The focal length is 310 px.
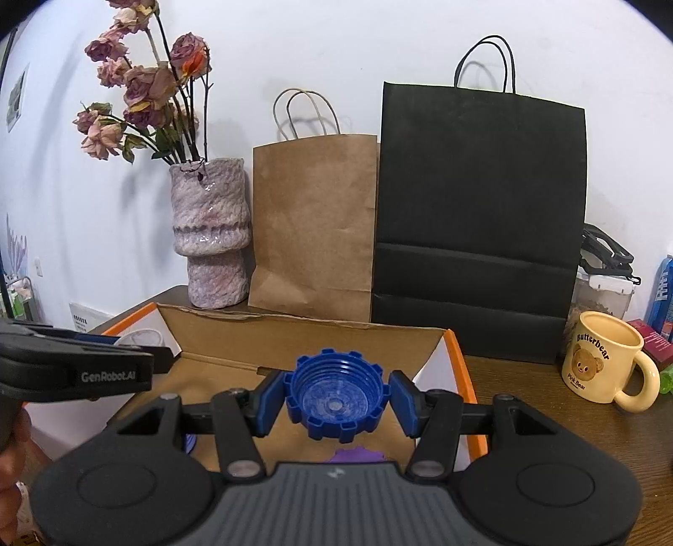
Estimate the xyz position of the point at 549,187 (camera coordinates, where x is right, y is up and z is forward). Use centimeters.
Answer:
(23.9, 13.2, 27.7)

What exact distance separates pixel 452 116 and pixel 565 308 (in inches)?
10.50

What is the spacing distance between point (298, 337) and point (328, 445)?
11.5 cm

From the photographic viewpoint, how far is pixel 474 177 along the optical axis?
12.12 inches

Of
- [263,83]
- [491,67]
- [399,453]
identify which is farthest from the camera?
[263,83]

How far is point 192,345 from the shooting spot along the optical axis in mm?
346

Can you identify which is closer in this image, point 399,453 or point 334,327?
point 399,453

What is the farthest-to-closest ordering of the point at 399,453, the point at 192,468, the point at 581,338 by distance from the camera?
1. the point at 581,338
2. the point at 399,453
3. the point at 192,468

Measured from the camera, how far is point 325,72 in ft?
1.312

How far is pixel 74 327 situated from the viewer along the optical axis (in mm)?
962

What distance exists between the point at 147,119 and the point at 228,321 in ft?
1.022

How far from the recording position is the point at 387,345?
29.7cm

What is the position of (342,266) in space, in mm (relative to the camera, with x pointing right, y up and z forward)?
(6, 50, 431)

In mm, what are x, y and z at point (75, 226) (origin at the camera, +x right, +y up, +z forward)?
(-876, 258, 747)

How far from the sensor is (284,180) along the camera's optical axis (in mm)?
439

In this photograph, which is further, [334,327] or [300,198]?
[300,198]

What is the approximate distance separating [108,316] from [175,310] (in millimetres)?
731

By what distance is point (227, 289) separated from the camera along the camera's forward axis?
496 millimetres

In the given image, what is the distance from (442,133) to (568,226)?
0.598ft

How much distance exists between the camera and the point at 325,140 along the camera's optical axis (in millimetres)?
396

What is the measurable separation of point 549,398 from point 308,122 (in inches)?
20.32

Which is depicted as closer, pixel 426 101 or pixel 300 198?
pixel 426 101

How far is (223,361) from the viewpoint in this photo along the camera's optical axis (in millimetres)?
343
